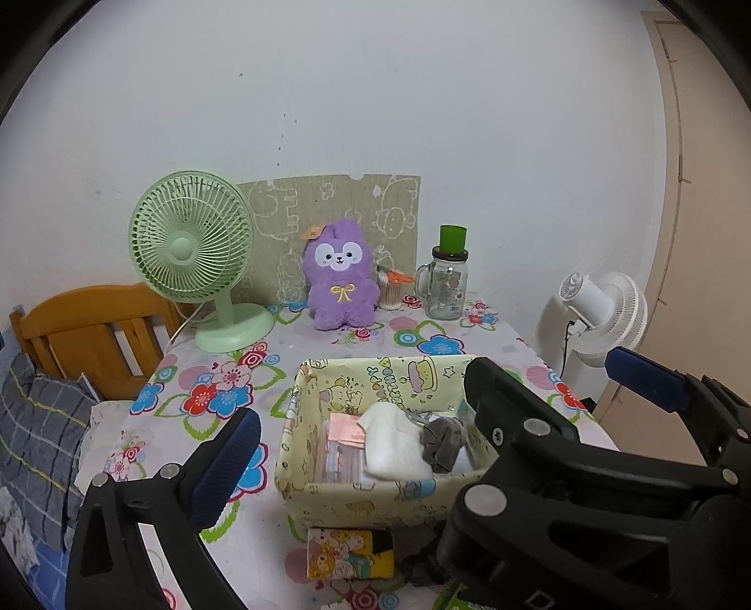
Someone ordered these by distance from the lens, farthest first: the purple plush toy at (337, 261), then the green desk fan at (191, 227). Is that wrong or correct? Correct
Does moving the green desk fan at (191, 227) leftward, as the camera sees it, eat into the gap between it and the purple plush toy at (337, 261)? No
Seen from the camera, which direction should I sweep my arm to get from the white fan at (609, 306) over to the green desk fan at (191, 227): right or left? Left
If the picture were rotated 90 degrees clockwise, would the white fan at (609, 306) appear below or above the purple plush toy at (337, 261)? Below
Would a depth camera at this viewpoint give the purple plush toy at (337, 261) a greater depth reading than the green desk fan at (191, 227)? Yes
